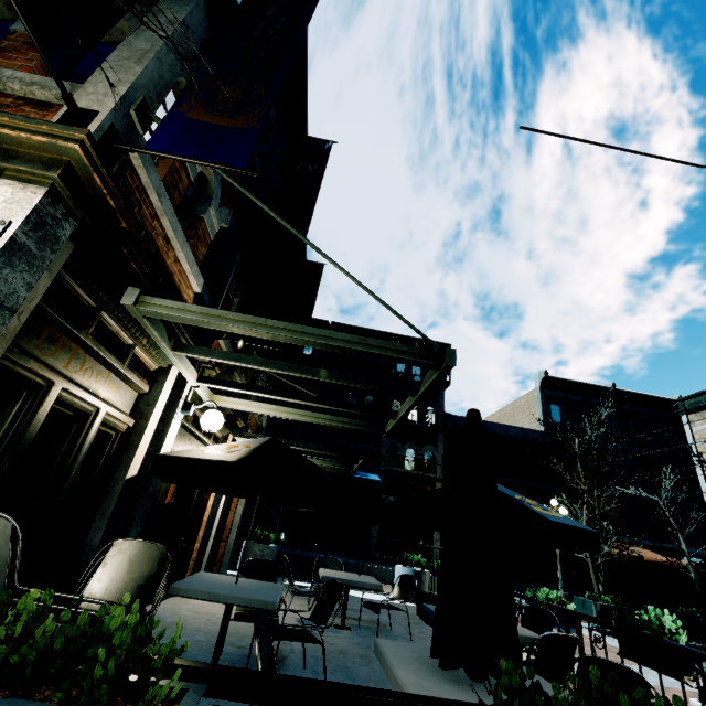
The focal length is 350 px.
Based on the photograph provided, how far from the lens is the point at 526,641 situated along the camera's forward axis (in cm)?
405

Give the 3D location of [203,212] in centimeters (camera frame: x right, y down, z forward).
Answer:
(-201, -189, 474)

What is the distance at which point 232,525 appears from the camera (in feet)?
33.6

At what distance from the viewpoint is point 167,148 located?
8.80ft

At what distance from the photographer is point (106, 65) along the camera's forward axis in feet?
9.12

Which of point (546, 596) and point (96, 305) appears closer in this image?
point (96, 305)

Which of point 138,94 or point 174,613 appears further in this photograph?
point 174,613

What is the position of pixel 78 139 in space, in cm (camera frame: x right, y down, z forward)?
(-167, -130, 215)

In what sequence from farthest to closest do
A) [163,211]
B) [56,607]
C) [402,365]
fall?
1. [402,365]
2. [163,211]
3. [56,607]

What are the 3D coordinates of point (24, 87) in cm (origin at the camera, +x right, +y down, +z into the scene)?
(-250, -202, 269)

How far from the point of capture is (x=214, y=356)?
13.1 ft

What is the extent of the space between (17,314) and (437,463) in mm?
18347

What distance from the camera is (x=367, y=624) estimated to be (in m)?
6.97

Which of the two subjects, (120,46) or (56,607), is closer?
(56,607)

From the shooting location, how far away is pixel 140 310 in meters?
3.19

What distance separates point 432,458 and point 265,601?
53.2ft

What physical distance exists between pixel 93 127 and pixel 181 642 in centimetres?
567

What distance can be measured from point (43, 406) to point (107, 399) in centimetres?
93

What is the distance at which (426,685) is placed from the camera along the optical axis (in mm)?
1976

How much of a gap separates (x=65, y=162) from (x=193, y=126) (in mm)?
1020

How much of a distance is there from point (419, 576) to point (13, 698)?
11453 millimetres

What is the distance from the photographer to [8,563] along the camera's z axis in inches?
88.0

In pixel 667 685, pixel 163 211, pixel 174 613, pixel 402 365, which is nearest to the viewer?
pixel 163 211
